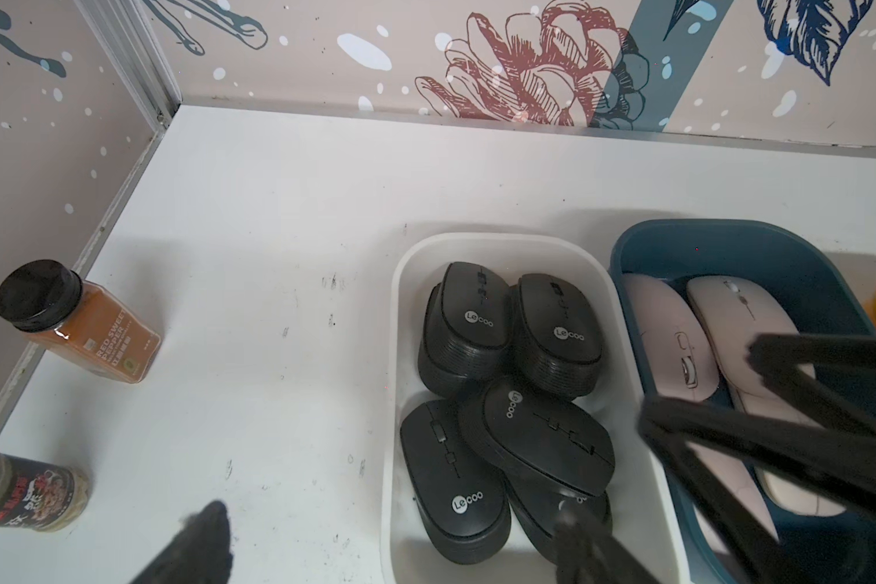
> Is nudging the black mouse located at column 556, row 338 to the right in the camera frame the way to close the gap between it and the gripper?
no
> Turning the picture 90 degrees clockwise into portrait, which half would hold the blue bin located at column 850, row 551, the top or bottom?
bottom
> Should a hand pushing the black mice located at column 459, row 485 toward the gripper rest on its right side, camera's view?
yes
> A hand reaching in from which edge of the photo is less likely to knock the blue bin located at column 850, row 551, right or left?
left
